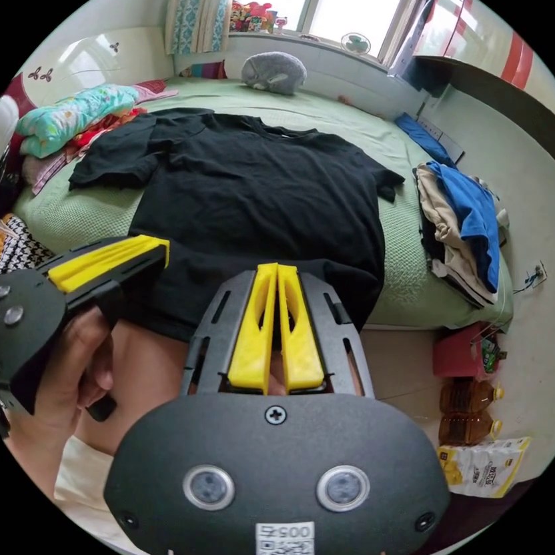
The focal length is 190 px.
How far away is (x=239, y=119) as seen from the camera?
0.419m

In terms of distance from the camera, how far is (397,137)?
2.528 ft

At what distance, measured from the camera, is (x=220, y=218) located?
28.5 cm

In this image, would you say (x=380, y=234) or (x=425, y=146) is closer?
(x=380, y=234)

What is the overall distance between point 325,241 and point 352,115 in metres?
1.123

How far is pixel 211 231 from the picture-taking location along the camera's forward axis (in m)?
0.276

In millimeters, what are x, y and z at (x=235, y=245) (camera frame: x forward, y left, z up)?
(276, 65, 49)

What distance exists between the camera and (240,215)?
290 millimetres

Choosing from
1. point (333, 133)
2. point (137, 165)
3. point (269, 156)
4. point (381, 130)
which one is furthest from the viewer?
point (381, 130)

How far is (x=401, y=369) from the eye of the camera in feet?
2.258

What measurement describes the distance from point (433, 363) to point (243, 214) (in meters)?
1.121

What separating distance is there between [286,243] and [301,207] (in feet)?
0.258

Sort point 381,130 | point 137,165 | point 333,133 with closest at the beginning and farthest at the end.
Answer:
point 137,165 → point 333,133 → point 381,130

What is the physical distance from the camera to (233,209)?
0.959 feet

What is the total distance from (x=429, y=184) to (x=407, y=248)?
209mm

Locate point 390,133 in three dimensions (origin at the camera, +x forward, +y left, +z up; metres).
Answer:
(0.772, -0.664, 0.845)

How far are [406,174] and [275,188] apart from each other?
484 mm

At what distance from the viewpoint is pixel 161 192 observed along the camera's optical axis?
289 mm

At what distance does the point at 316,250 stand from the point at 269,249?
0.073 meters

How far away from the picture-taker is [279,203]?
30.7cm

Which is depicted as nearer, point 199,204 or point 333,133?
point 199,204

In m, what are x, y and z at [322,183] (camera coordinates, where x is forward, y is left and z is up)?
(0.355, -0.094, 0.198)

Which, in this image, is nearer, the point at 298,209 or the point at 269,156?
the point at 298,209
